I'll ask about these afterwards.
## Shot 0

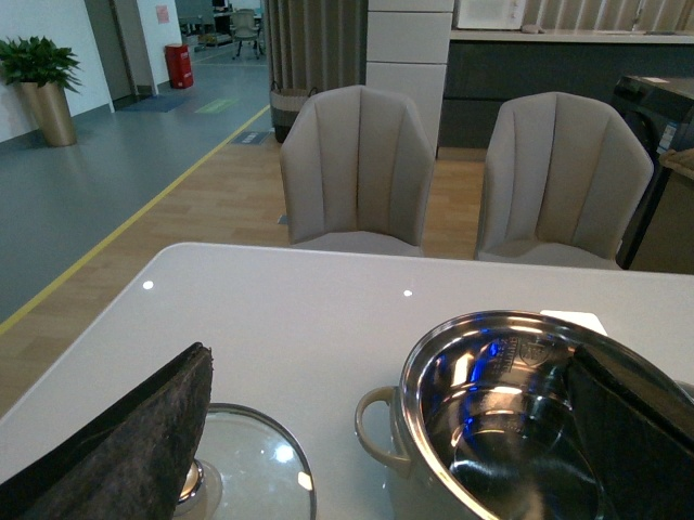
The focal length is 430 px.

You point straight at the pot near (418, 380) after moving 5.3 centimetres to the right and 20.0 centimetres down.
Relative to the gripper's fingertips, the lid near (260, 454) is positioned 9.9 centimetres to the left, 33.5 centimetres down and 22.2 centimetres forward.
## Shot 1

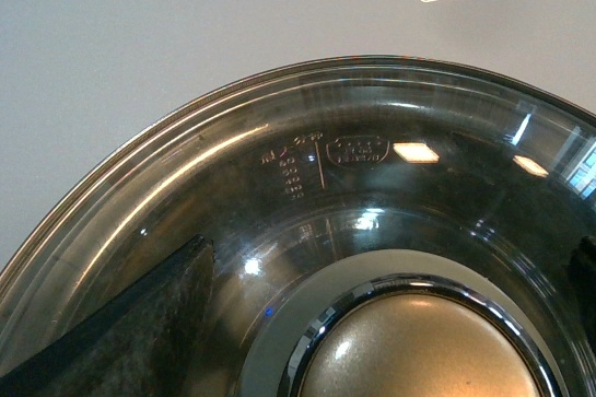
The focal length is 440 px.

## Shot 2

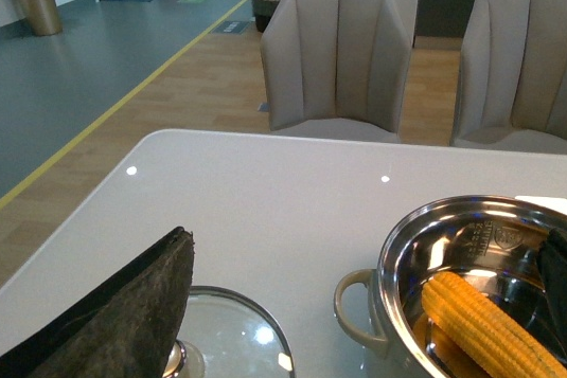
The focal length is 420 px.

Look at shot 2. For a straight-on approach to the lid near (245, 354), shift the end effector 9.2 centimetres to the left and 33.6 centimetres down.
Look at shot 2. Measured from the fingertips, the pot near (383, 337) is 26.0 centimetres away.
